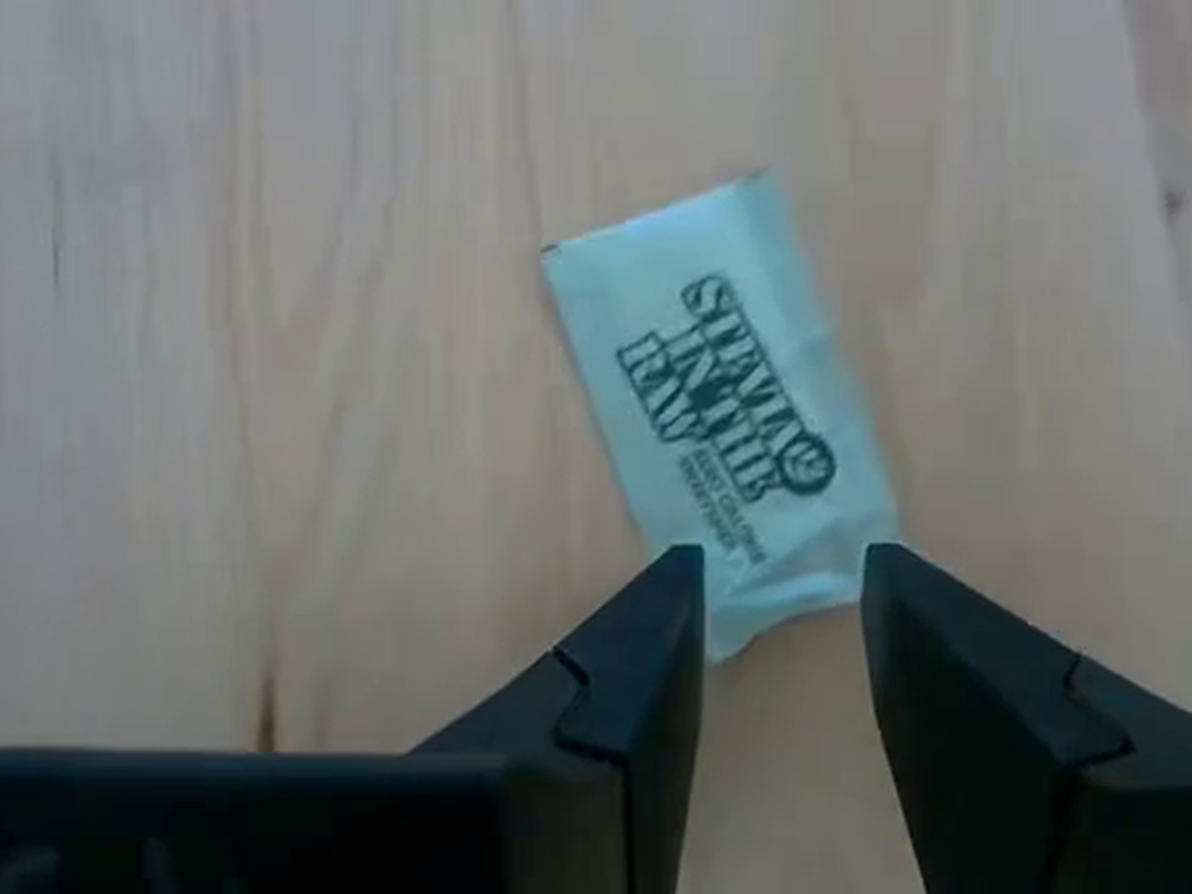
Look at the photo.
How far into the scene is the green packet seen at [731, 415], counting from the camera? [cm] 12.0 cm
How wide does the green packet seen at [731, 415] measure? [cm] 3.6 cm
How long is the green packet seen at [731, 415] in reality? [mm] 60 mm
